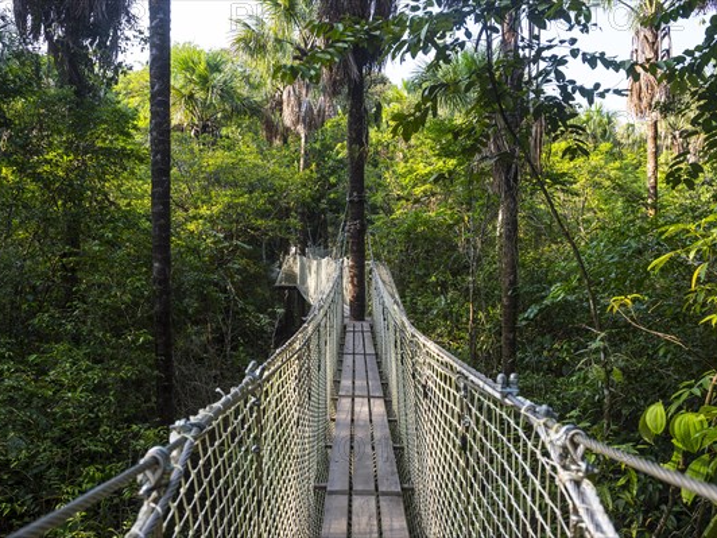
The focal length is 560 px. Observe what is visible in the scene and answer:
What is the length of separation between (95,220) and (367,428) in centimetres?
492

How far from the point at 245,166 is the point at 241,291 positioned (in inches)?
97.9

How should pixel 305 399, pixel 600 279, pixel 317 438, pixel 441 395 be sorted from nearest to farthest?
pixel 441 395 < pixel 305 399 < pixel 317 438 < pixel 600 279

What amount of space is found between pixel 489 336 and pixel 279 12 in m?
7.11

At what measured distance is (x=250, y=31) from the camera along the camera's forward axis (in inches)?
446

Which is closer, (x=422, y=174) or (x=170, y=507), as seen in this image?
(x=170, y=507)

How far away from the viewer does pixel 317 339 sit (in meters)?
3.42

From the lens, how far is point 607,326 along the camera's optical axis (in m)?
4.64

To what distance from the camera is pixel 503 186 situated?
18.1 feet

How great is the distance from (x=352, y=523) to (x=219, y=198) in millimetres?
8570

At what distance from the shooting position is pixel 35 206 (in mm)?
6610

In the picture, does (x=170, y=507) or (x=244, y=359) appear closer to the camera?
(x=170, y=507)

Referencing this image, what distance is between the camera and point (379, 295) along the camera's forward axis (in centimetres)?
612

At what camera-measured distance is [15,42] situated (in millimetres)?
7338

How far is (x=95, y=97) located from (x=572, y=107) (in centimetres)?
717

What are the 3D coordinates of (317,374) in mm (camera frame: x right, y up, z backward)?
(-248, -637, -3422)

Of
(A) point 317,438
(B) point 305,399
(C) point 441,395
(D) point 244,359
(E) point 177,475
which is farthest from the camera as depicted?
(D) point 244,359

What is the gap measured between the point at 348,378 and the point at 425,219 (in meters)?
5.18

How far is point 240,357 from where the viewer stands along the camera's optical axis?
914 cm

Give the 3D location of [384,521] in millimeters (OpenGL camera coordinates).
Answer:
(112, -1065, -2384)

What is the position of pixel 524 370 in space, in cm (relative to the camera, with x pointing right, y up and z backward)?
(194, -118, -655)

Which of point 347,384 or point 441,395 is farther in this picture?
point 347,384

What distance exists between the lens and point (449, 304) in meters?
8.51
